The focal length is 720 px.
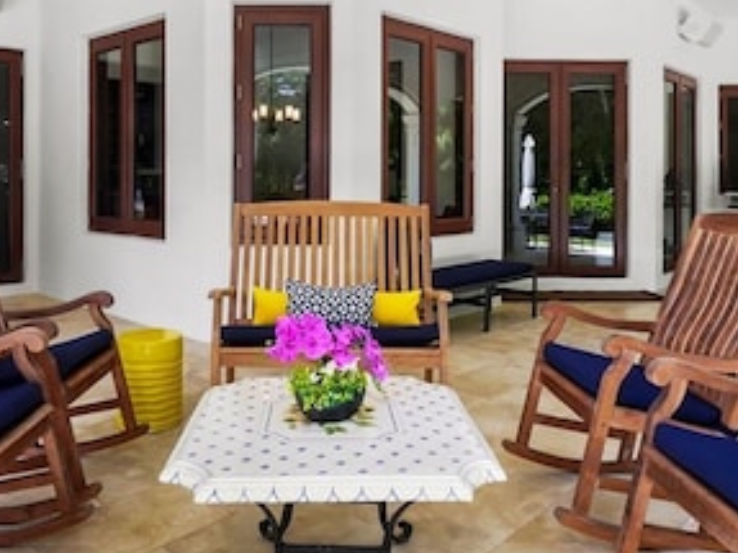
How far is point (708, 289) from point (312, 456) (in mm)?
1638

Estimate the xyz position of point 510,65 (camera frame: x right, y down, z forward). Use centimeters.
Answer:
(135, -204, 669)

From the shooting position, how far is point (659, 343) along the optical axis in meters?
2.74

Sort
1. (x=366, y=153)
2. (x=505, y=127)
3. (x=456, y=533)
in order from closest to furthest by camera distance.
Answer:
1. (x=456, y=533)
2. (x=366, y=153)
3. (x=505, y=127)

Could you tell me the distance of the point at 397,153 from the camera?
5.23m

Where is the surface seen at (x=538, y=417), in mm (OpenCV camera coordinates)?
(655, 527, 2951)

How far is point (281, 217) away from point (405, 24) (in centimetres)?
227

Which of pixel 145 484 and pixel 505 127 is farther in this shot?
pixel 505 127

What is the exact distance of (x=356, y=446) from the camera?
193 cm

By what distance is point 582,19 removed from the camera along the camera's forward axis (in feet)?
21.7

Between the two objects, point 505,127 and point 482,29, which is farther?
point 505,127

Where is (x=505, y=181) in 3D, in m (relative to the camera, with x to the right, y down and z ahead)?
(1.29, -0.95, 6.87)

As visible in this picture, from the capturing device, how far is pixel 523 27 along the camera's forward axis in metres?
6.62

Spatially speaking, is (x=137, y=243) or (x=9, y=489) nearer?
(x=9, y=489)

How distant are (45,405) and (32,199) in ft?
15.1

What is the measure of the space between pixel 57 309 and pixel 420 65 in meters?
3.36

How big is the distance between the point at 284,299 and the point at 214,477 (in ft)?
5.30

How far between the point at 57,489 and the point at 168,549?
16.7 inches

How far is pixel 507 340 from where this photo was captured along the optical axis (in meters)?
5.05

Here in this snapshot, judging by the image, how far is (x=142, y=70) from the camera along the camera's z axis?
5.10 meters

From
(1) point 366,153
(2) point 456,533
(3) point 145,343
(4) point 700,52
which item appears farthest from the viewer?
(4) point 700,52

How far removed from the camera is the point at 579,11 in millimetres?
6614

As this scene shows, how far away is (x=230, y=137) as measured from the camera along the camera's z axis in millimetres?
4562
